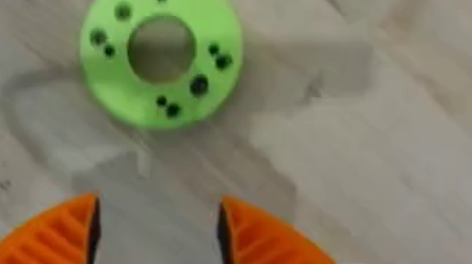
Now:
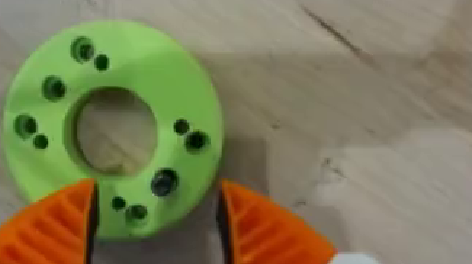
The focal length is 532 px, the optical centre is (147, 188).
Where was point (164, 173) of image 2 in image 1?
[199, 81]
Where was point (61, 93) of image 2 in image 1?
[128, 15]
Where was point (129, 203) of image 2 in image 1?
[169, 101]
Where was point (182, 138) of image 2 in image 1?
[213, 57]
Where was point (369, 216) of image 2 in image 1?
[334, 131]
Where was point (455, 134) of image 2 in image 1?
[399, 77]
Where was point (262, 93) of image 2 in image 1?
[270, 33]
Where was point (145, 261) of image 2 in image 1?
[170, 151]
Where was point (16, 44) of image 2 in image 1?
out of view
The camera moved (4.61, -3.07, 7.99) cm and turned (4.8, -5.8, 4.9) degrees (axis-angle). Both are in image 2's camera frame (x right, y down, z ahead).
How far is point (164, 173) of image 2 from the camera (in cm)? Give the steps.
In image 1: (199, 81)
Lens distortion: small
Corrected for the turn = (199, 81) rotated by (-4.8, 5.8, -4.9) degrees = (245, 119)
Parallax in x = 245 − 164 = 81 px
Pixels from centre = 245 − 147 = 98 px
Depth = (focal length × move right − pixels from centre × move ahead) / parallax = (532 × 4.61 − 98 × 7.99) / 81 = (2452.52 − 783.02) / 81 = 1669.5 / 81 = 20.6 cm
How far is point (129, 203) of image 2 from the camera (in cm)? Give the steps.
In image 1: (169, 101)
Lens distortion: small
Corrected for the turn = (169, 101) rotated by (-4.8, 5.8, -4.9) degrees = (217, 142)
Parallax in x = 217 − 129 = 88 px
Pixels from centre = 217 − 147 = 70 px
Depth = (focal length × move right − pixels from centre × move ahead) / parallax = (532 × 4.61 − 70 × 7.99) / 88 = (2452.52 − 559.3) / 88 = 1893.22 / 88 = 21.5 cm
